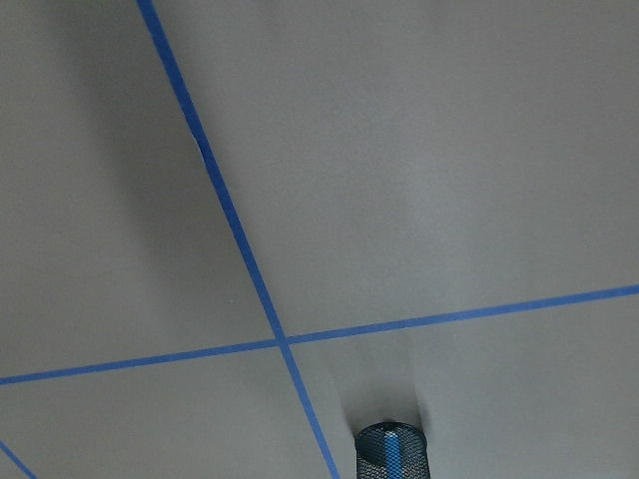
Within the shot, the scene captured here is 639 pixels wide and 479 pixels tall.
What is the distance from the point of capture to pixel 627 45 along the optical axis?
12.15 inches

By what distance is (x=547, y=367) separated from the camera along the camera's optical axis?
460 millimetres

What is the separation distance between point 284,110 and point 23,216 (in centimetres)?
25.1

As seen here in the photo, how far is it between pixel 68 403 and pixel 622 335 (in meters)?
0.59

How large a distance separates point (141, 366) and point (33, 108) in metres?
0.27

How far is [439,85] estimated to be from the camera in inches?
12.95

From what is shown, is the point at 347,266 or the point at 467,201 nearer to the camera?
the point at 467,201

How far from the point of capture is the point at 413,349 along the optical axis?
457mm

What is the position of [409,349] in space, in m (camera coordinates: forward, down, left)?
(0.457, 0.111, -0.090)

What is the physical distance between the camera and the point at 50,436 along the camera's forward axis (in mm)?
556

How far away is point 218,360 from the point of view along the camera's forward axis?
477 millimetres

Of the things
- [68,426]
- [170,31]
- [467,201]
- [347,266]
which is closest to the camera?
[170,31]

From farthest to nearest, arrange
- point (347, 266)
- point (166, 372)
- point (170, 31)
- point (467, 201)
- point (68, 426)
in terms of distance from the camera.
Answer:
point (68, 426) > point (166, 372) > point (347, 266) > point (467, 201) > point (170, 31)

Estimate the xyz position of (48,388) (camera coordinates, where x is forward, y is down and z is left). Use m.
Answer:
(0.512, 0.169, 0.303)

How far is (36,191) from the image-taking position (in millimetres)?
388

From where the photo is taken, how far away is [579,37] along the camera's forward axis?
308 mm

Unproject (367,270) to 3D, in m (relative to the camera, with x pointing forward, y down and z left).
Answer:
(0.412, 0.030, -0.043)

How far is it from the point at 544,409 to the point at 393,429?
162mm

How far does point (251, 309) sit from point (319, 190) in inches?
5.59

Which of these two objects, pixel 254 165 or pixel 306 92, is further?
pixel 254 165

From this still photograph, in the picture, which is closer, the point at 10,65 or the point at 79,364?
the point at 10,65

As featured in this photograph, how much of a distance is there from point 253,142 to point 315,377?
10.21 inches

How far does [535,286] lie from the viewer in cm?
41.1
